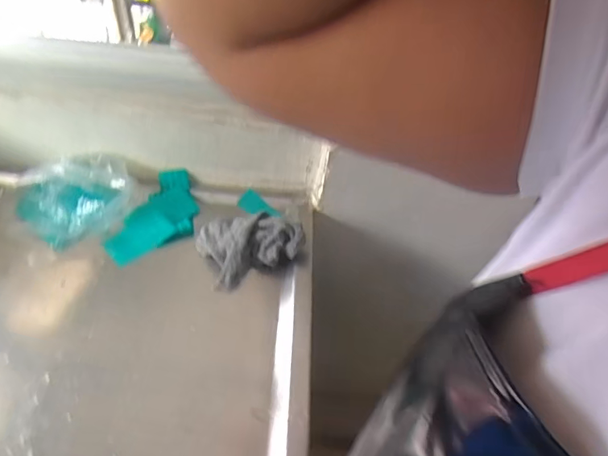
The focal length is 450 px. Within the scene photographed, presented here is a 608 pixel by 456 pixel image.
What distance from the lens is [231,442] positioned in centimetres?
42.5

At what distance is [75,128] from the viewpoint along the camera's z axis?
1.875ft

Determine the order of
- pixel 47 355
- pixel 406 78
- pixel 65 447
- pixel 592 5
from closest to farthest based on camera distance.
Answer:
pixel 592 5 → pixel 406 78 → pixel 65 447 → pixel 47 355

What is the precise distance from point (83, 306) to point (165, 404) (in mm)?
148

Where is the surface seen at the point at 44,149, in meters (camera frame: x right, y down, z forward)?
(-0.347, -0.105, 0.597)

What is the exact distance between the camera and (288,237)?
551 mm

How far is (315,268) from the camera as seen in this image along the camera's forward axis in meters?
0.785

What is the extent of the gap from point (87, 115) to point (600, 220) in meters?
0.562

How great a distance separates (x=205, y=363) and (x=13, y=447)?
0.177 m

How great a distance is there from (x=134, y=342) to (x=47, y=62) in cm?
34.7

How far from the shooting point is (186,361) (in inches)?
18.33

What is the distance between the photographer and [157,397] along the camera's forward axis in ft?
1.444

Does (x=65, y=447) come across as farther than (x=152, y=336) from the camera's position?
No

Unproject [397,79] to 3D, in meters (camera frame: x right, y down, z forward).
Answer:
(0.039, -0.061, 0.185)

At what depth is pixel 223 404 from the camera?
0.438 metres

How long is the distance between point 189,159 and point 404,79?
47.0cm

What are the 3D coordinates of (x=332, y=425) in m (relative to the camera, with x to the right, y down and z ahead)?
(0.067, 0.467, 1.060)

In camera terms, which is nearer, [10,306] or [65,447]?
[65,447]

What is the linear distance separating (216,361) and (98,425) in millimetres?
121

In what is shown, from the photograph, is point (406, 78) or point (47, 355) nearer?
point (406, 78)

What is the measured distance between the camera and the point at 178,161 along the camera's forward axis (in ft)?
2.015

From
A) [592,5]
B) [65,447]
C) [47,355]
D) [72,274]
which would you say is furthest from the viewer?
[72,274]

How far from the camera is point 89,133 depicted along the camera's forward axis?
577 mm
